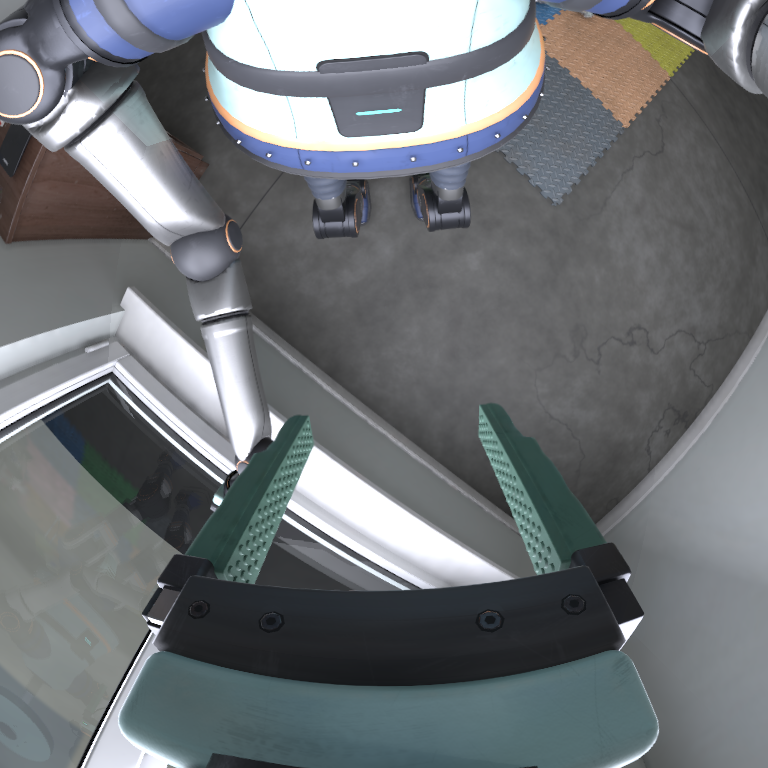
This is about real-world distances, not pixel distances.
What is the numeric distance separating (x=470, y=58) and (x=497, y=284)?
117.3 centimetres

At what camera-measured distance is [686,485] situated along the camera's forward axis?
125.3 centimetres

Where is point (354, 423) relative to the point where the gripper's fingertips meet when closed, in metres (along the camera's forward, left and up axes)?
(1.096, 0.112, -0.123)

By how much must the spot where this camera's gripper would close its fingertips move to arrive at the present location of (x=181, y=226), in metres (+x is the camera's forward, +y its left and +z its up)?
(0.120, 0.208, 0.178)

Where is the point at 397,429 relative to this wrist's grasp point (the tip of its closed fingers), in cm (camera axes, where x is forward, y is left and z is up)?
(129.8, -5.2, -17.1)

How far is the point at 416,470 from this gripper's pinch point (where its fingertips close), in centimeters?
119.7

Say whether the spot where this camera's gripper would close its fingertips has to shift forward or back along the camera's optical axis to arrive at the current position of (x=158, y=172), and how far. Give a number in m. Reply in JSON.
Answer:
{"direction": "forward", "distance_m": 0.057}

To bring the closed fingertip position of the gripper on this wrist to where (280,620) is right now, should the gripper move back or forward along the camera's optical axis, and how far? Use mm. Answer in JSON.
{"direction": "back", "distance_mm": 118}

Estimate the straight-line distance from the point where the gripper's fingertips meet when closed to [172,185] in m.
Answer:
0.293

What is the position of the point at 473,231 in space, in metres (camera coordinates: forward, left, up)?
(1.198, -0.334, 0.569)

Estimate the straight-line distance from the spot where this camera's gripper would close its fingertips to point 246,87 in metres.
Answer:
0.272

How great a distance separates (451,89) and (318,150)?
0.136m

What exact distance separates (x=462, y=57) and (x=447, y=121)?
0.279ft

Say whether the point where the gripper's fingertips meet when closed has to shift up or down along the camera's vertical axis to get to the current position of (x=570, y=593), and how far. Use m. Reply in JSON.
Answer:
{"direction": "down", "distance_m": 0.017}

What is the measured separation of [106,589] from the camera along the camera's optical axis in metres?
1.347

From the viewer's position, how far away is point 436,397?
4.635ft

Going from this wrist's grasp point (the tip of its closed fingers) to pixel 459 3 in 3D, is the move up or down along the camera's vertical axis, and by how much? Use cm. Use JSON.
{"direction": "up", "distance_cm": 22.4}

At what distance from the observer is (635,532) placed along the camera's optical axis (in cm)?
136.8

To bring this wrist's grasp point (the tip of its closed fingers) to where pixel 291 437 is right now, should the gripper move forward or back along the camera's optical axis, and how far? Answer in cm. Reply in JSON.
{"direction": "back", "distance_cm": 2.3}

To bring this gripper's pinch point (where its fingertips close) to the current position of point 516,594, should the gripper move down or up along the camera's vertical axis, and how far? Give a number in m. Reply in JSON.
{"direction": "down", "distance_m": 0.017}
